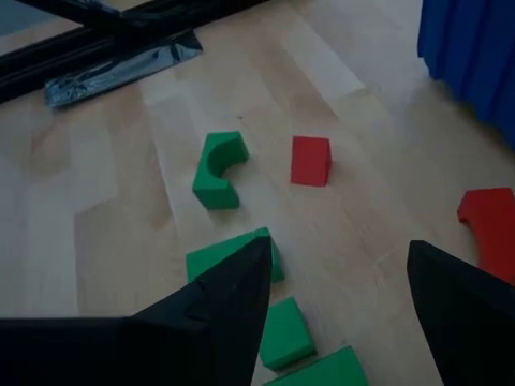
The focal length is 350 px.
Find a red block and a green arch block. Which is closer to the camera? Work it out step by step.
Red block: pixel (488, 208), depth ≈ 22.9 cm
Green arch block: pixel (223, 151), depth ≈ 30.1 cm
Compare the depths: 22.9 < 30.1
Closer: red block
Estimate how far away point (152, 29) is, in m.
0.44
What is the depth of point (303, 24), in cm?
43.1
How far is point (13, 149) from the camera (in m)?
0.38
